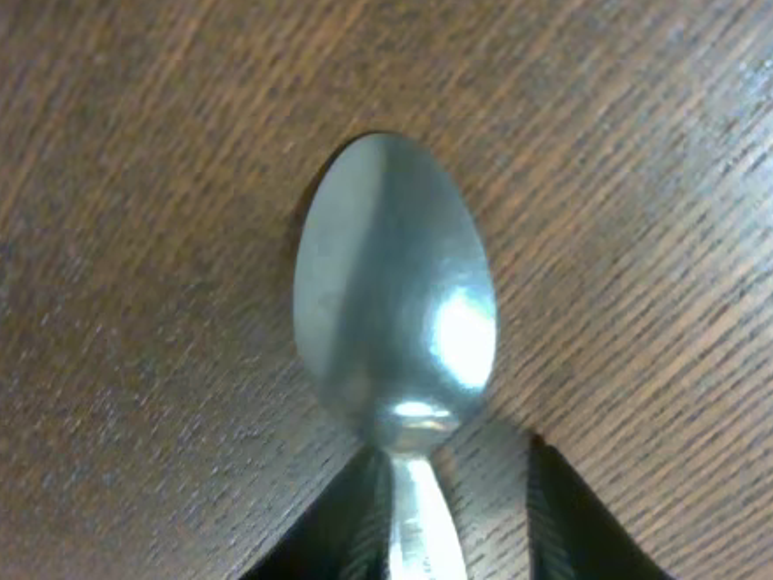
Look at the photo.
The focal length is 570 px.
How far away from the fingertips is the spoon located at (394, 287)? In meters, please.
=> 0.035m
